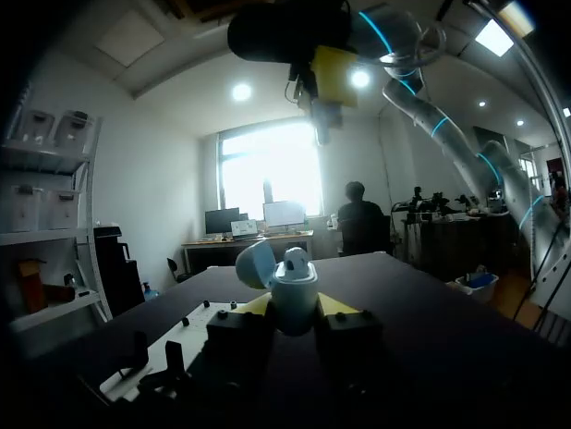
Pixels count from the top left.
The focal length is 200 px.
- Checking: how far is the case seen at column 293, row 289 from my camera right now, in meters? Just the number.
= 0.096
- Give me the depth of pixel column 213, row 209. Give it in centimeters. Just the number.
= 302.9
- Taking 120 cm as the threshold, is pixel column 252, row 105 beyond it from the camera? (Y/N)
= Y.
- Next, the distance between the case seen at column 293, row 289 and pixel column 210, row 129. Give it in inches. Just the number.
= 129.8
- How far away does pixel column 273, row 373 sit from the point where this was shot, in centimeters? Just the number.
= 15.3
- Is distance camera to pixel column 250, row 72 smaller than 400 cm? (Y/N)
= Y.
